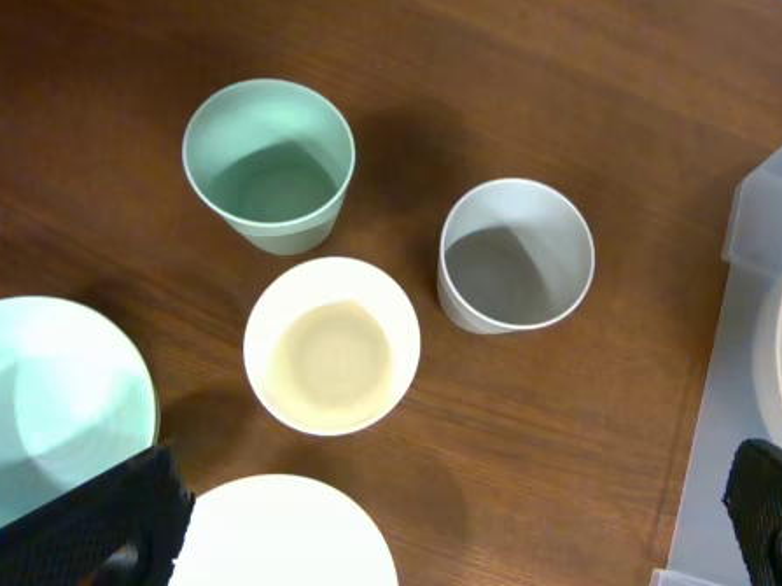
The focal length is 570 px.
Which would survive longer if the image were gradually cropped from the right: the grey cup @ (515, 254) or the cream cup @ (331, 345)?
the cream cup
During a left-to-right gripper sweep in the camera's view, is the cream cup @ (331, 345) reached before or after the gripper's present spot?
before
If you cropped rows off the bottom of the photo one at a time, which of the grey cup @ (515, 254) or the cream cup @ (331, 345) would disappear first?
the cream cup
